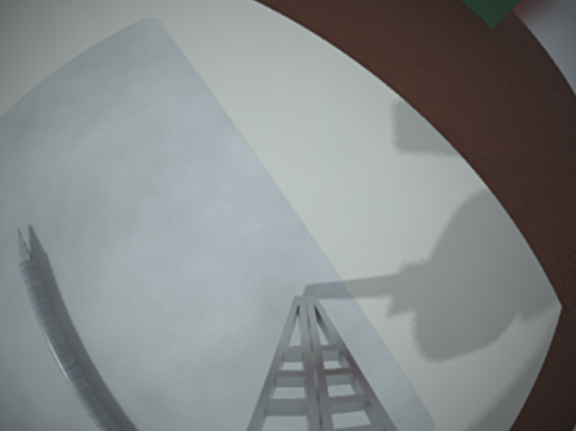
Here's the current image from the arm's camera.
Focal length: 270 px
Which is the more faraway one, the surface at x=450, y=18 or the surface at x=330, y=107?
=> The surface at x=450, y=18.
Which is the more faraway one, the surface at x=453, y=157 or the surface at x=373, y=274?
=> The surface at x=453, y=157.
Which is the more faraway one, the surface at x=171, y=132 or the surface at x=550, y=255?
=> The surface at x=550, y=255.
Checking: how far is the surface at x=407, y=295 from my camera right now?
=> 12.3 cm.
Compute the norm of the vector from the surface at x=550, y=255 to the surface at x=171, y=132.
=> 193.3 cm.
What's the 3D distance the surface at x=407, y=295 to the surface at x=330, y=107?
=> 10.7 cm.
